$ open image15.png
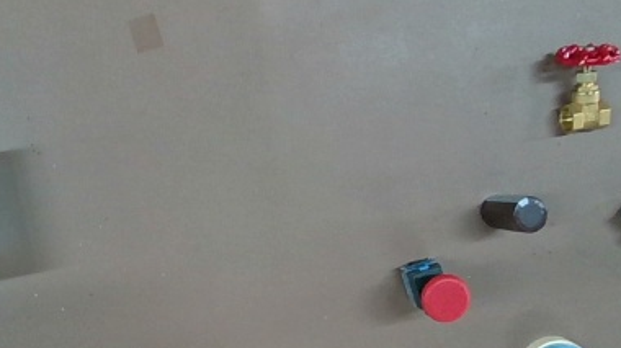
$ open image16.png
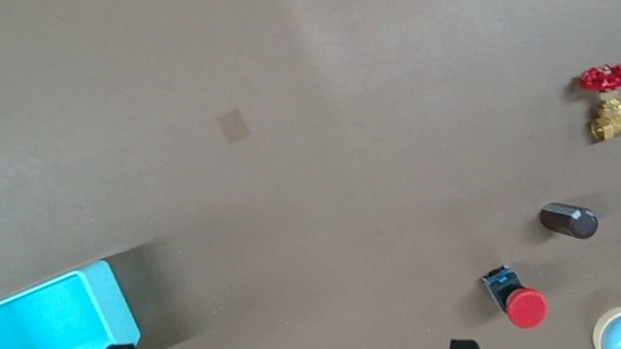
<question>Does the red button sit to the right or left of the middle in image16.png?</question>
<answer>right</answer>
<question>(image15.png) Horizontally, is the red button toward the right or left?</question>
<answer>right</answer>
